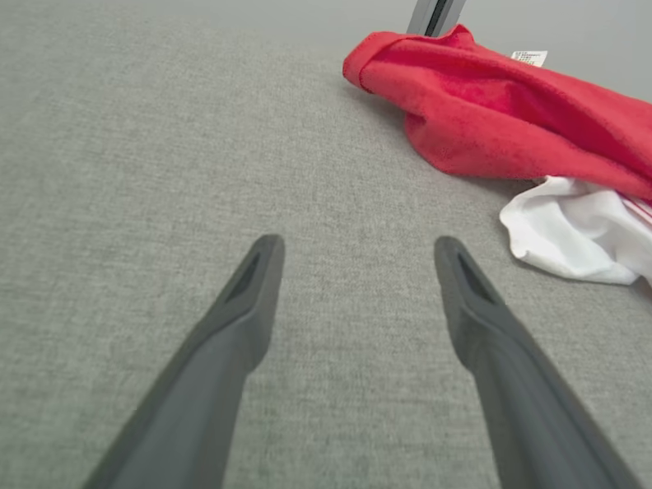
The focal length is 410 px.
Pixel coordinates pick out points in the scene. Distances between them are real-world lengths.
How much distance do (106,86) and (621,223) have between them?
25.8cm

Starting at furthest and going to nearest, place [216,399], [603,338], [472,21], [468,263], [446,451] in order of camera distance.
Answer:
[472,21] → [603,338] → [446,451] → [468,263] → [216,399]

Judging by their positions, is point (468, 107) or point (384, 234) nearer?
point (384, 234)

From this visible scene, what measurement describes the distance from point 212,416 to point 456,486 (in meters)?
0.083

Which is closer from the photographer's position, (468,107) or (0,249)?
(0,249)

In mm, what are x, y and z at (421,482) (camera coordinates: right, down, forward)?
(27, 66, 114)

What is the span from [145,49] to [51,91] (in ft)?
0.232

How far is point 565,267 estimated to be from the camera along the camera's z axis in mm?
172

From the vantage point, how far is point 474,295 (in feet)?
0.270

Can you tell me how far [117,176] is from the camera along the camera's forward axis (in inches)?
6.48

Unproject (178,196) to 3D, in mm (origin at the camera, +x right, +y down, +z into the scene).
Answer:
(-57, -19, 164)

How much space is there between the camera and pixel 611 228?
178 mm

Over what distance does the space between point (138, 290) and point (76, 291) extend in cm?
1.7

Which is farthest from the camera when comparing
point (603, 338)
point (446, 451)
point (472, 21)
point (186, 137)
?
point (472, 21)

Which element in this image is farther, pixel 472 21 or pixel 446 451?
pixel 472 21

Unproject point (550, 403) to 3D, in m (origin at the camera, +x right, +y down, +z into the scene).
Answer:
(0.035, 0.025, 0.061)

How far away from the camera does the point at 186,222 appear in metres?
0.156

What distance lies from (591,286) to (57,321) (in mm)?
206

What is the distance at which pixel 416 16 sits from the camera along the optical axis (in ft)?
1.891

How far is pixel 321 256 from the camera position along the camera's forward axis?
0.158 meters

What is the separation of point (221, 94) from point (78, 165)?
89mm

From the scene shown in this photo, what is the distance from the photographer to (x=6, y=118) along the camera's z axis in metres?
0.175

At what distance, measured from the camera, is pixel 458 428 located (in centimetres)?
12.4
